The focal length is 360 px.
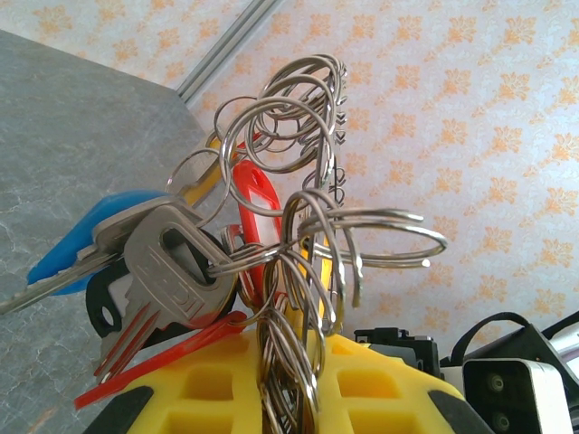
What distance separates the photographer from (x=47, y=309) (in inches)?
12.71

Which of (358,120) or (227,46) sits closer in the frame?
(358,120)

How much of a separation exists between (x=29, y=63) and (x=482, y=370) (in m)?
0.653

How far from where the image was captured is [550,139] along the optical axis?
0.621 m

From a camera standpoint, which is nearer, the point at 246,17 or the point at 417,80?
the point at 417,80

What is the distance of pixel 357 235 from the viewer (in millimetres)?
761

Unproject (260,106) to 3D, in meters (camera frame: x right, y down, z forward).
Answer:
(-0.006, -0.029, 0.092)

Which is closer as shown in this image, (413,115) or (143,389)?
(143,389)

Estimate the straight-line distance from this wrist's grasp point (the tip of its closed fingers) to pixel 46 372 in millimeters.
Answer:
296

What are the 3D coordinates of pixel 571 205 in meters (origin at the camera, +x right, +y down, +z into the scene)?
(0.503, -0.021, 0.619)

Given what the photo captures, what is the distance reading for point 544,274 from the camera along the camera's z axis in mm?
645

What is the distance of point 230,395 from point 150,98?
2.502ft

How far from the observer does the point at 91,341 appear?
33.5cm

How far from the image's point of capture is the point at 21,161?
1.306 ft

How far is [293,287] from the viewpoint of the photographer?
3.05 inches

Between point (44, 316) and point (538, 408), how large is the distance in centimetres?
36.9

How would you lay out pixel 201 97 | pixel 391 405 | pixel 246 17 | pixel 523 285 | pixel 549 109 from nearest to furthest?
pixel 391 405
pixel 549 109
pixel 523 285
pixel 246 17
pixel 201 97

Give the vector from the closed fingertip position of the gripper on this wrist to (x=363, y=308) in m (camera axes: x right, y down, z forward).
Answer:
(0.169, 0.164, 0.682)

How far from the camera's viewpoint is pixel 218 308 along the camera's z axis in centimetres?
8.5

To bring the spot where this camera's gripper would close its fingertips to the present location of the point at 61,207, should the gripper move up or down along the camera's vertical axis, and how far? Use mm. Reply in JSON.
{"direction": "up", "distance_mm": 46}

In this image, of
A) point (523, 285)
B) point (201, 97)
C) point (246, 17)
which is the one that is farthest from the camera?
point (201, 97)

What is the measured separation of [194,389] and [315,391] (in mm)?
26

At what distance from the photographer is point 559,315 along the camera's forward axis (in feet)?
2.105

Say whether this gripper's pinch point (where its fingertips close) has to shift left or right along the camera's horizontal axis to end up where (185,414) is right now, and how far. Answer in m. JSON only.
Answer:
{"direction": "left", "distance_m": 0.018}

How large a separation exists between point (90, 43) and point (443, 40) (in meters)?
0.653

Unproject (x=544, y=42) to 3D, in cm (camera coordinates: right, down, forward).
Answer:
(44.9, -30.4, 61.2)

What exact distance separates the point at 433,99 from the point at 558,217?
309 millimetres
